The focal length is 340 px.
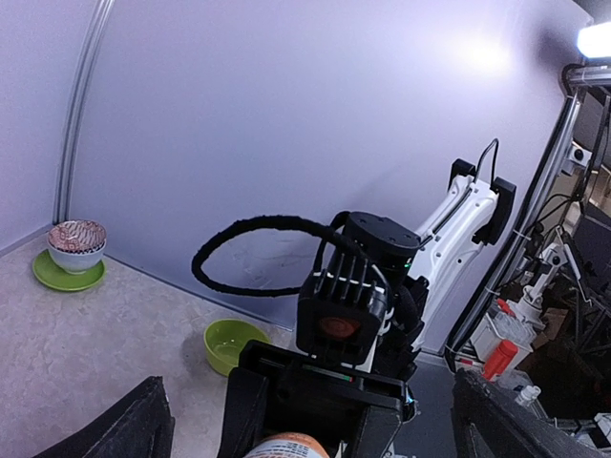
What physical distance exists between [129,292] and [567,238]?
0.886 meters

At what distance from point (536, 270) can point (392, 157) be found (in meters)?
0.475

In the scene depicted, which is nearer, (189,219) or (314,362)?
(314,362)

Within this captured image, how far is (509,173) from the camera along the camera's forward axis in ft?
2.038

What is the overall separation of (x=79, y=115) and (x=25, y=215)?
0.842 feet

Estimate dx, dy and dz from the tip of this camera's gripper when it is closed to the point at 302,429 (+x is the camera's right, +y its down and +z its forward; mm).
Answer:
(-4, 64, 76)

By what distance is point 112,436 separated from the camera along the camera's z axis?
0.197 ft

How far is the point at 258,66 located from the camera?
589 millimetres

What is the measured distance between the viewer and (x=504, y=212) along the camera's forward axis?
0.403m

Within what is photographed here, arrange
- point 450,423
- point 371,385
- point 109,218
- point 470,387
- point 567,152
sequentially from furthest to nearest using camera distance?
point 109,218, point 567,152, point 450,423, point 371,385, point 470,387

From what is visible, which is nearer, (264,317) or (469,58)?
(469,58)

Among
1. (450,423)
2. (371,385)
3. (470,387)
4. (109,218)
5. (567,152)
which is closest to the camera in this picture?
(470,387)

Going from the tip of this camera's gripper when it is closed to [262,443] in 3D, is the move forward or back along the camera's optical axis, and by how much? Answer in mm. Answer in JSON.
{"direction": "forward", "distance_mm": 39}

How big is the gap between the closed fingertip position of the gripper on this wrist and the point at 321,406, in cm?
8.3

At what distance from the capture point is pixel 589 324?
8.596ft

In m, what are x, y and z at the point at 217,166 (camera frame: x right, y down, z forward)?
(-0.180, -0.127, 0.656)

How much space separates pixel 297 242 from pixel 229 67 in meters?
0.381

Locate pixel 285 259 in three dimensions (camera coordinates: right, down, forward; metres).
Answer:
(-0.044, 0.062, 0.708)

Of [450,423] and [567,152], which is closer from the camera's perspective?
[450,423]

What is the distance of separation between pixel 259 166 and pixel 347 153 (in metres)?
0.175

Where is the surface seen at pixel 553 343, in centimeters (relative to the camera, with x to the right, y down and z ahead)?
(207.4, 96.3, 220.1)

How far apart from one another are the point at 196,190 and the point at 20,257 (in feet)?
1.328

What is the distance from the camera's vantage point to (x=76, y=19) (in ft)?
1.595

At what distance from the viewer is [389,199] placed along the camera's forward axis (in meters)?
0.656

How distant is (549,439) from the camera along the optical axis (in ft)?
0.164

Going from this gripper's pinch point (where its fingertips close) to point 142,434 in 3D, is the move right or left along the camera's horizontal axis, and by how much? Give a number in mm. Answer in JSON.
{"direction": "left", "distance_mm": 48}

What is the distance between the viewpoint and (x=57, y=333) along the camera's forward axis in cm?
40.8
